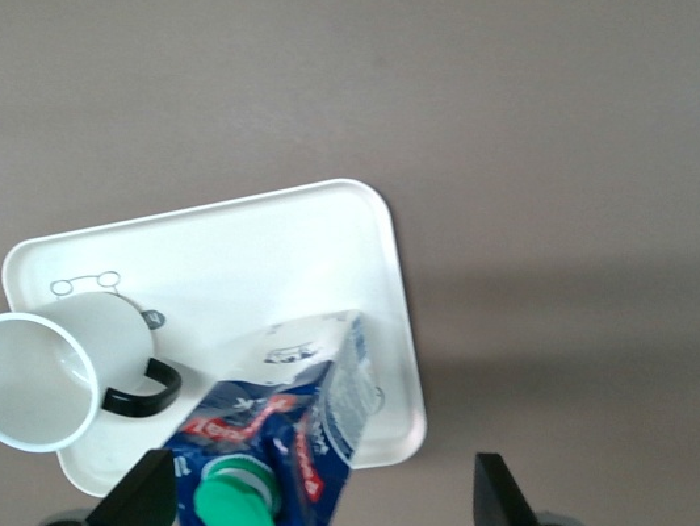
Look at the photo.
Which object, the surface at (x=164, y=380) or the surface at (x=497, y=470), has more distance to the camera?
Answer:
the surface at (x=164, y=380)
I want to know how far the surface at (x=497, y=470) is from the surface at (x=109, y=289).
Answer:
35.9 centimetres
What's the spatial distance between the surface at (x=553, y=414) and the surface at (x=164, y=23)?
Answer:
40.5 centimetres
What depth would a depth sensor at the camera report for the surface at (x=553, y=414)?
Answer:
37.7 centimetres
What's the distance to the surface at (x=22, y=409) from the camera position?
Answer:
35.9 centimetres
Is the camera more than 90 centimetres away from the surface at (x=164, y=23)?
Answer:
no
